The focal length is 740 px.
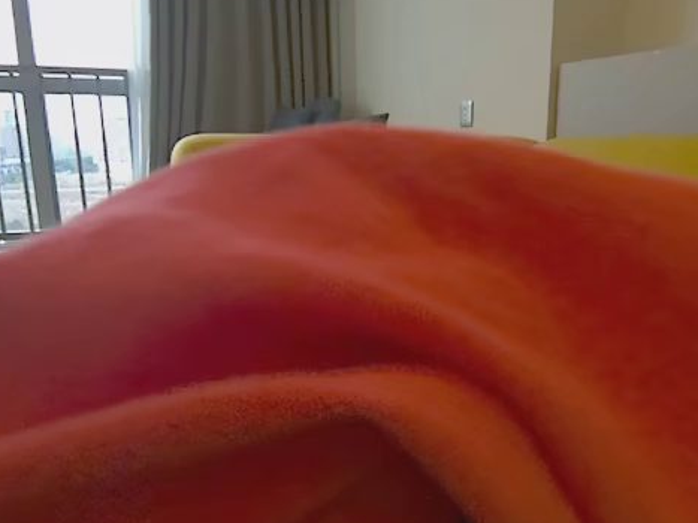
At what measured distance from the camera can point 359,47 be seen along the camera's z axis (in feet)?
11.870

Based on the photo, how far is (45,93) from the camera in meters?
3.779

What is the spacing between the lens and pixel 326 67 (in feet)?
12.860

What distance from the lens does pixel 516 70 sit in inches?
93.72

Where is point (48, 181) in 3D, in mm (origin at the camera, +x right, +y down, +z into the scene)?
(-1456, -384, 3838)

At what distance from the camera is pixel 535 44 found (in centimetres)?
227.7

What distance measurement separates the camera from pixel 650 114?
5.765ft

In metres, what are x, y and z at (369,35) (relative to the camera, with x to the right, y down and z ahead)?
(0.106, -1.033, 3.468)

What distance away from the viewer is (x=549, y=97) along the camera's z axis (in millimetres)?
2214

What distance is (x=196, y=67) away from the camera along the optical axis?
12.258 ft

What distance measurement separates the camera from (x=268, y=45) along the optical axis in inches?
150.32

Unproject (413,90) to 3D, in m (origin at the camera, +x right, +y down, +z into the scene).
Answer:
(0.273, -0.706, 3.102)
